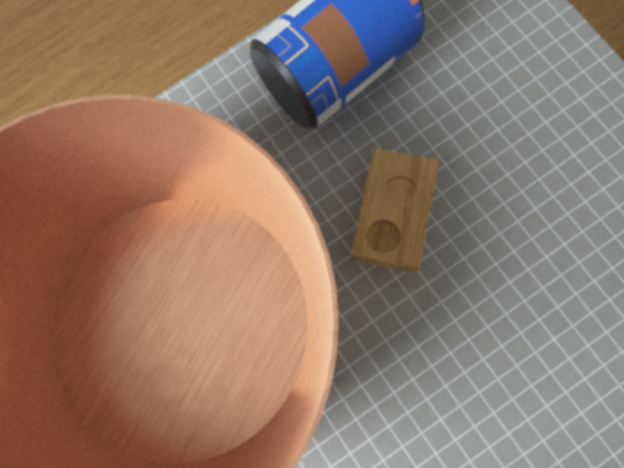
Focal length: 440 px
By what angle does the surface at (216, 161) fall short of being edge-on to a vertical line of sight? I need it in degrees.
12
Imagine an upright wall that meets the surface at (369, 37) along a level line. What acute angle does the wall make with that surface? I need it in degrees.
45
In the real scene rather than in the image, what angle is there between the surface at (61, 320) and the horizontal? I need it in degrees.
0
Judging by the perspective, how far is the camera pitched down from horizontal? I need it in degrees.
77
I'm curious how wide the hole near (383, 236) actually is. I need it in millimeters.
24
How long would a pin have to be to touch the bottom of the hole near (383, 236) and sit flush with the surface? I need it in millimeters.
10
